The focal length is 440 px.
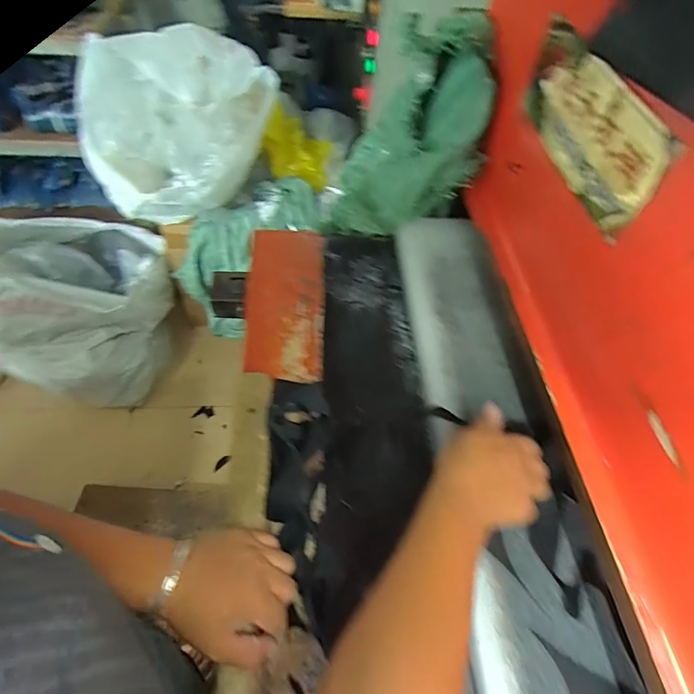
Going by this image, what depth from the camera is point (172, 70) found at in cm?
93.4

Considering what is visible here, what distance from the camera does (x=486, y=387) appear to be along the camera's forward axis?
1.860 ft

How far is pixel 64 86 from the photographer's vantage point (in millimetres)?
993

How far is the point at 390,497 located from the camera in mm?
498

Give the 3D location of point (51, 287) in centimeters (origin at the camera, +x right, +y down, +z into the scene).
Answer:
(-82.0, -16.3, 123.1)

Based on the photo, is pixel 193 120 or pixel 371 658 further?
pixel 193 120

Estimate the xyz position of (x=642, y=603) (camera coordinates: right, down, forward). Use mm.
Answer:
(252, 218, 376)

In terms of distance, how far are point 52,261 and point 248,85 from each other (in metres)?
0.735

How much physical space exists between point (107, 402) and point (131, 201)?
2.472 feet

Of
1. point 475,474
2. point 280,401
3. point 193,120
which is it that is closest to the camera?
point 475,474

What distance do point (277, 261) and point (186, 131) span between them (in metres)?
0.573

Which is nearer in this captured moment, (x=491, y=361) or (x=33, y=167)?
(x=491, y=361)

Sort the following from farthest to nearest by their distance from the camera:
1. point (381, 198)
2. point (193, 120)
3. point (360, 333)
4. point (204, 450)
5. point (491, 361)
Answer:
1. point (204, 450)
2. point (193, 120)
3. point (381, 198)
4. point (360, 333)
5. point (491, 361)

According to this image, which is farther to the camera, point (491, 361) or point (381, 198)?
point (381, 198)

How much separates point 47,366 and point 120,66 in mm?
890

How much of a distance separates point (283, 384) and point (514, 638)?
0.359 metres

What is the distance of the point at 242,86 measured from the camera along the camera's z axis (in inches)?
41.85

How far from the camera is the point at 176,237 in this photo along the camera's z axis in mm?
1434

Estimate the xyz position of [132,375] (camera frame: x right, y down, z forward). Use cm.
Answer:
(-70.3, 9.3, 145.3)

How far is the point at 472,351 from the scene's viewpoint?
605mm

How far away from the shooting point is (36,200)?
133.5 cm

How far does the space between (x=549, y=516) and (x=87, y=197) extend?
148.2cm

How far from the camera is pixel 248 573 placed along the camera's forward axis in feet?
1.230
